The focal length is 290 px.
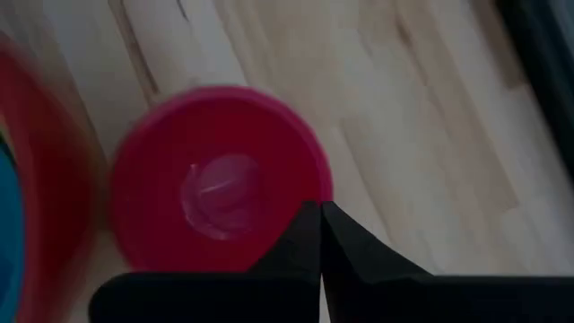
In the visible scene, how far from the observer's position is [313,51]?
19.5cm

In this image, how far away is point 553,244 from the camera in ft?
0.634

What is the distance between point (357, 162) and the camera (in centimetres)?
19.5

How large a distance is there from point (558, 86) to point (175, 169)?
239mm

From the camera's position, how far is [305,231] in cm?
7.9

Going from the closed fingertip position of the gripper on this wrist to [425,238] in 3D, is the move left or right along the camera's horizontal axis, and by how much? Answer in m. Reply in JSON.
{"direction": "right", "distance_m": 0.081}

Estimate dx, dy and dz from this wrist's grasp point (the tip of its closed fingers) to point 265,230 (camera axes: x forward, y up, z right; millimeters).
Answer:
(74, -24, -26)

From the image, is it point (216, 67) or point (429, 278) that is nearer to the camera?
point (429, 278)

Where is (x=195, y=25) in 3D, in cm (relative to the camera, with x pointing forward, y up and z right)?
(19.6, 9.3, -6.3)

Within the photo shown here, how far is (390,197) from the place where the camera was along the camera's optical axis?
194 mm

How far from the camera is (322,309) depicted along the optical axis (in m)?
0.193

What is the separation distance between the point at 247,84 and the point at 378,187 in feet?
0.367

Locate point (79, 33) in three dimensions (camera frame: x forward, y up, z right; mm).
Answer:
(197, 88, -143)

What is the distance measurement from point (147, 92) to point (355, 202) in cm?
15.8

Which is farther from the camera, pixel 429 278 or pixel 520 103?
pixel 520 103

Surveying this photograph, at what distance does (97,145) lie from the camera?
0.642 ft

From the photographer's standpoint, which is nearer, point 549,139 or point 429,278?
point 429,278

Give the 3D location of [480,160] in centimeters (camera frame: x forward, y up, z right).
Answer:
(19.4, 0.2, 12.8)

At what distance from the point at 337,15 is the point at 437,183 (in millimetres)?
131

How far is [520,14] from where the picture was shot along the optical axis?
18.1 cm

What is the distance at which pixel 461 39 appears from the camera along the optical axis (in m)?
0.193

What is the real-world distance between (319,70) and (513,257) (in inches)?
7.12

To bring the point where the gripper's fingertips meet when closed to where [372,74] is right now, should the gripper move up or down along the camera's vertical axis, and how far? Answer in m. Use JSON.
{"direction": "up", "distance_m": 0.078}

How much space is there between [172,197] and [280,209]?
0.219 ft

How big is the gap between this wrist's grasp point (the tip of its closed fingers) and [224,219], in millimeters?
94
